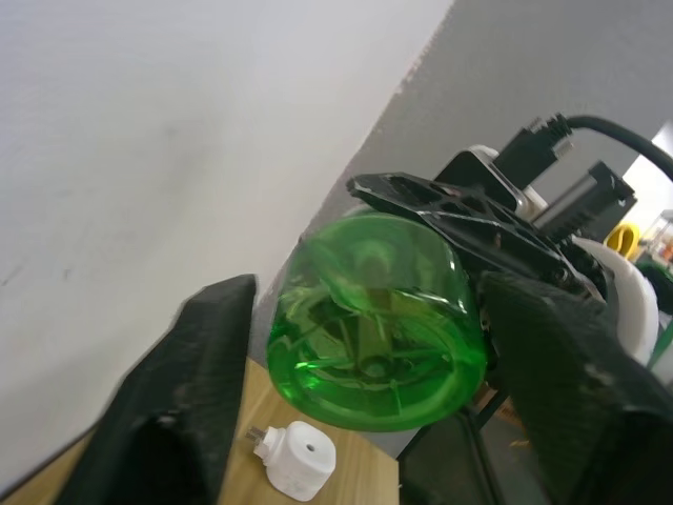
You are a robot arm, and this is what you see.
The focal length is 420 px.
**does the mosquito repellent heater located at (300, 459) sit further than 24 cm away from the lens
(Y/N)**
Y

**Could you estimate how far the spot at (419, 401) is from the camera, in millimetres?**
91

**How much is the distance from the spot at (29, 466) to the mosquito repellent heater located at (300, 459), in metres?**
0.199

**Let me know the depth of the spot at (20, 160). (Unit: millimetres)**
136

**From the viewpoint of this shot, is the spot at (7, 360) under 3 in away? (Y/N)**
N

